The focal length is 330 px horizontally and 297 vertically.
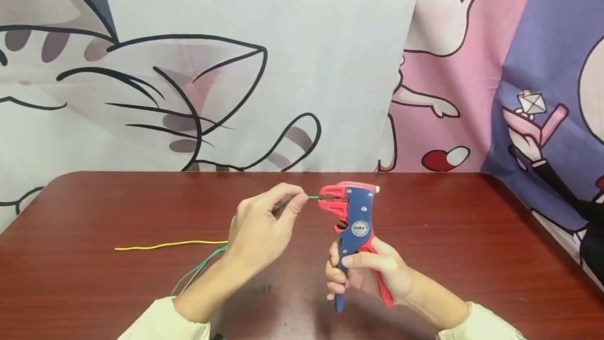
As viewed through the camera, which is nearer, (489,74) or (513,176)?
(489,74)

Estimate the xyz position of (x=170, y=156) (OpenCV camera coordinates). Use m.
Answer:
(-0.281, -0.033, 0.713)

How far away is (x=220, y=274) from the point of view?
366mm

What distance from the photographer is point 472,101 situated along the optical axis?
2.160 feet

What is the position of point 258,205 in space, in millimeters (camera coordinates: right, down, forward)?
(-49, 45, 380)

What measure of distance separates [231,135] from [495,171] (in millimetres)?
636

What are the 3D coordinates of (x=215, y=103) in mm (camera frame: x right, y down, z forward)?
(-168, -144, 636)

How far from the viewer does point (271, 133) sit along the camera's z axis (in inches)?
27.00

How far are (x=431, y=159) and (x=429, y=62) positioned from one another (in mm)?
266

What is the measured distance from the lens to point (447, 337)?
37.8cm

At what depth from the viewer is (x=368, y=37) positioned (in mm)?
558

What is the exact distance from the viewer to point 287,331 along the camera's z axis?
46.9cm

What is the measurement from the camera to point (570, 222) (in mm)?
573

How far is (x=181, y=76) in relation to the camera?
1.952 feet

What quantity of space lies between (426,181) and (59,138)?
0.78m

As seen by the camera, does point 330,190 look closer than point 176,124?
Yes

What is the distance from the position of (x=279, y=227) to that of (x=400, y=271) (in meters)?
0.15

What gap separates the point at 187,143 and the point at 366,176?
0.41 meters

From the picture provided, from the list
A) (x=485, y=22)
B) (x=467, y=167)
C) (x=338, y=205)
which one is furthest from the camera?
(x=467, y=167)

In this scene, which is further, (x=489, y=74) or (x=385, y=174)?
(x=385, y=174)

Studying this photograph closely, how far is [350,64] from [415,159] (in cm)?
31.1

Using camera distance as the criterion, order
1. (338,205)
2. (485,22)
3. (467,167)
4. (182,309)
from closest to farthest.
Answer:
1. (182,309)
2. (338,205)
3. (485,22)
4. (467,167)

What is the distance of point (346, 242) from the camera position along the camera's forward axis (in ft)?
1.32
